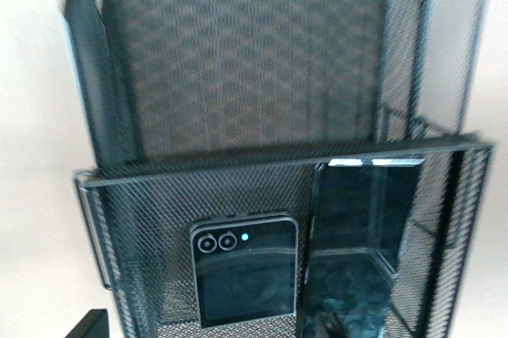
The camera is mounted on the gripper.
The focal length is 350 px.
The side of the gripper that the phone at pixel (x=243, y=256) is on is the right.
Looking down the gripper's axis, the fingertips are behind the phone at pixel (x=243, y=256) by 0.075 m.
